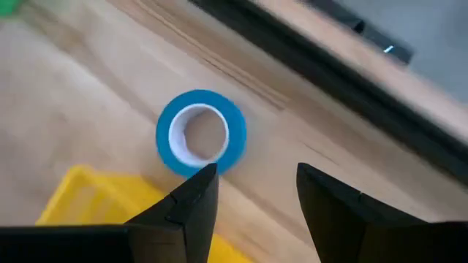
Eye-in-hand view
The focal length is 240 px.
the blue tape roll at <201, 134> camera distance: 18.1 cm.
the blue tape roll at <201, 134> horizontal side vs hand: Left.
